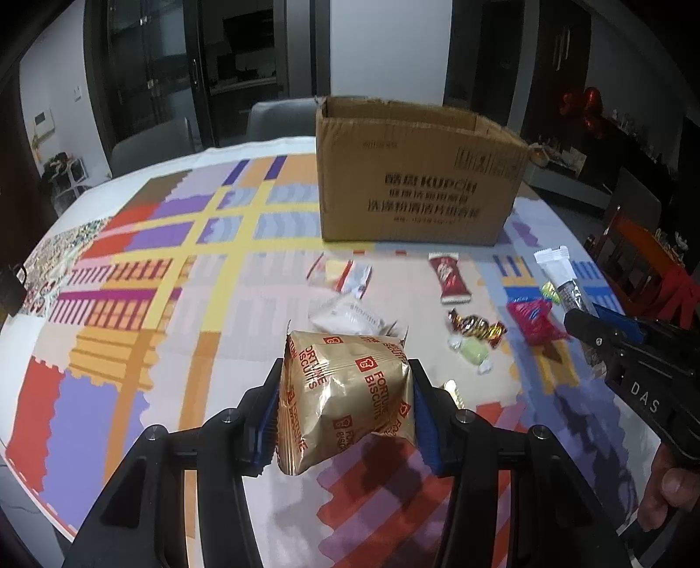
More than 100 cm between the camera and the surface at (280, 131)?
=> no
From the camera, how far is the gold biscuit packet at (346, 389)?
=> 8.3 cm
Is the patterned tablecloth at (131, 270) less than 14 cm away from where the picture was taken?
=> no
Say whether the surface at (432, 521) is located less than 8.1 cm from the camera that shot this.
=> no
Give me the range from the camera to the surface at (509, 284).
=> 28.0 cm
The surface at (365, 160) — depth?
=> 23.2 cm
I want to know how far the surface at (476, 122) is from the camera.
=> 30.1 cm
